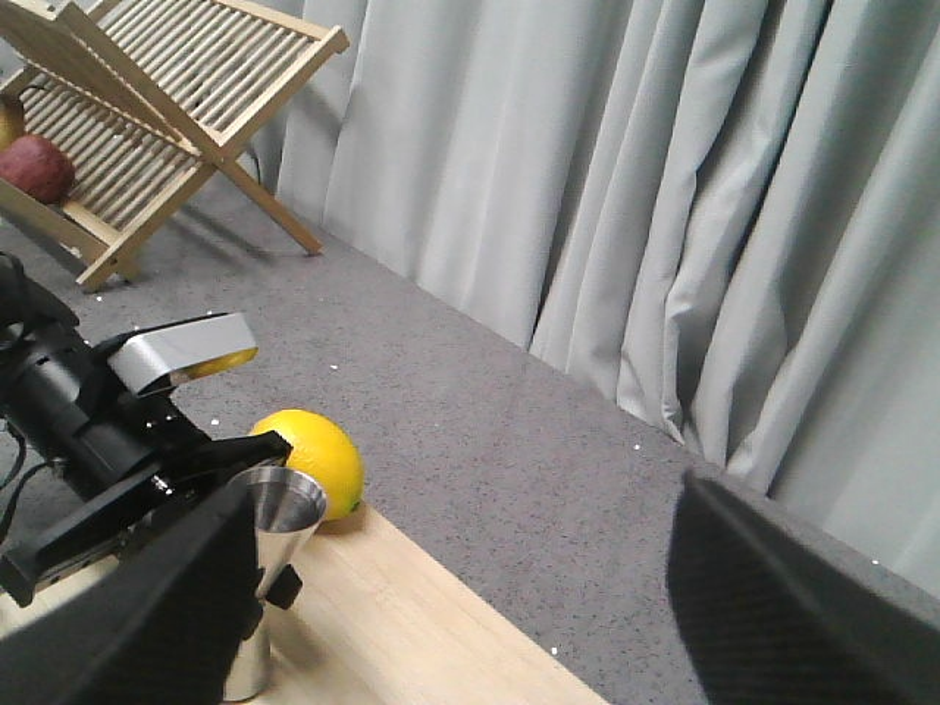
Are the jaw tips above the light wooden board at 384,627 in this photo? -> Yes.
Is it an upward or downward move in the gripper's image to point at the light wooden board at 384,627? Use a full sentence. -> In the gripper's camera frame, the direction toward the light wooden board at 384,627 is down.
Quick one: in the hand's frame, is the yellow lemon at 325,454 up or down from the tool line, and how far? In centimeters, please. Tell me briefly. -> Move 16.2cm down.
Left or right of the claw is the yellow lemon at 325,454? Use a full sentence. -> To grasp the yellow lemon at 325,454, the jaws have to slide left.
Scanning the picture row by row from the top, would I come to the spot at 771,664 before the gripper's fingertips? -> No.
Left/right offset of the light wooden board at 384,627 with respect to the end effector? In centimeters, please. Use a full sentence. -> The side offset from the fingertips to the light wooden board at 384,627 works out to 5.1cm to the left.
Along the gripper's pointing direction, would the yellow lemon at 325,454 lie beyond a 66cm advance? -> no
